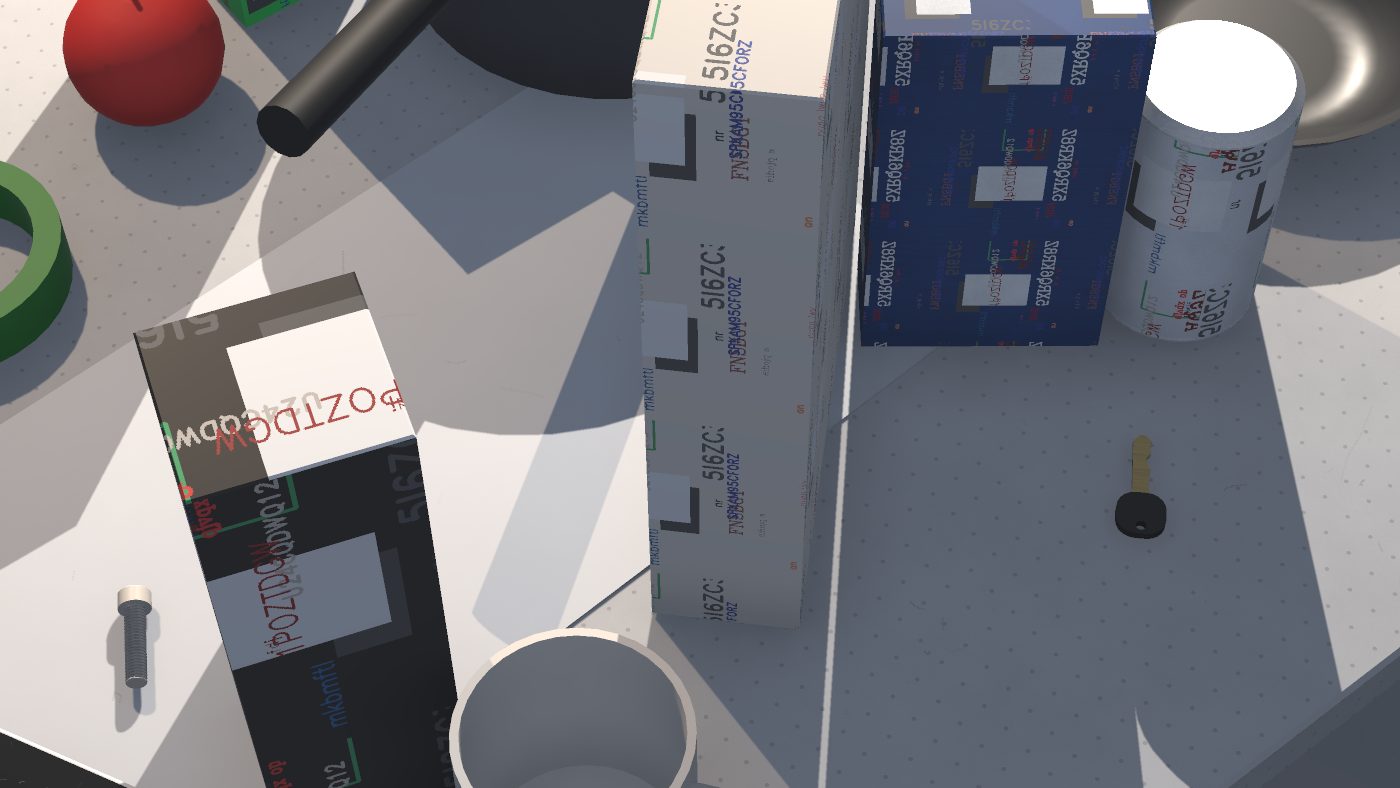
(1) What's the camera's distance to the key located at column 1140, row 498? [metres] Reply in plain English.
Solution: Roughly 0.983 meters from the viewpoint.
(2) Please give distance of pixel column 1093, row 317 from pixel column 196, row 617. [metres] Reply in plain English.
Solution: It's about 0.366 meters.
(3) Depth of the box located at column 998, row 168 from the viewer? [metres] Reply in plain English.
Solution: Somewhere near 0.945 meters.
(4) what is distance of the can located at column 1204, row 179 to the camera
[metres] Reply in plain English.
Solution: Its depth is about 0.951 meters.
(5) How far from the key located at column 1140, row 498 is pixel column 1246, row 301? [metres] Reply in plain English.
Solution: Looks like 0.101 meters.
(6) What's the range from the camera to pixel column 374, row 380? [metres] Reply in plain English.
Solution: About 0.752 meters from the camera.
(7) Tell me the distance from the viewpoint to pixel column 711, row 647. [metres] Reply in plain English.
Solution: Maybe 0.948 meters.
